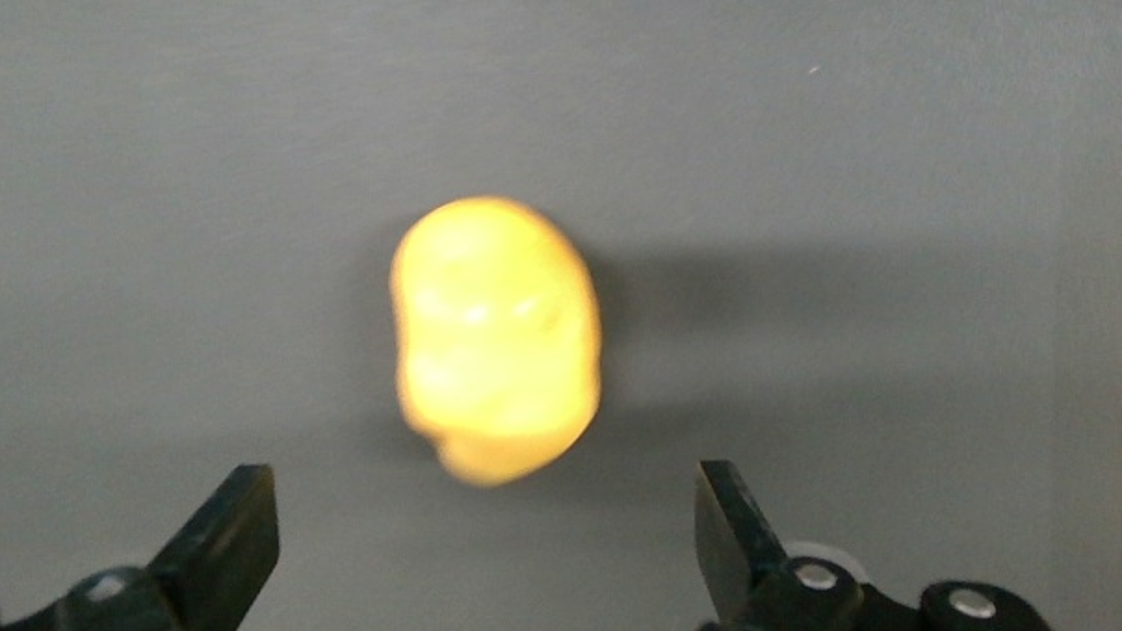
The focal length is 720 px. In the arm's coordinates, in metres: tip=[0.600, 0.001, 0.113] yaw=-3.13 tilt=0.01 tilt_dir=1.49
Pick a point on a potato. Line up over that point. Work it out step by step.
Potato: pixel (496, 340)
Going straight down, the gripper lands at: (500, 417)
Gap right in the image ≈ -0.001 m
Gap up in the image ≈ 0.025 m
Image right, in the arm's axes = (cos(yaw), sin(yaw)) = (cos(-3.13), sin(-3.13)) = (-1.000, -0.012)
Image up, in the arm's axes = (-sin(yaw), cos(yaw)) = (0.012, -1.000)
Move = gap right × image right + gap up × image up = -0.001 × (-1.000, -0.012) + 0.025 × (0.012, -1.000) = (0.001, -0.025) m
Goal = tip + move = (0.600, 0.001) + (0.001, -0.025) = (0.601, -0.024) m
Length of the move = √(0.001² + (-0.025)²) = 0.025 m
Lined up to begin with (within 0.02 m)? 0.025 ≥ 0.02, so no
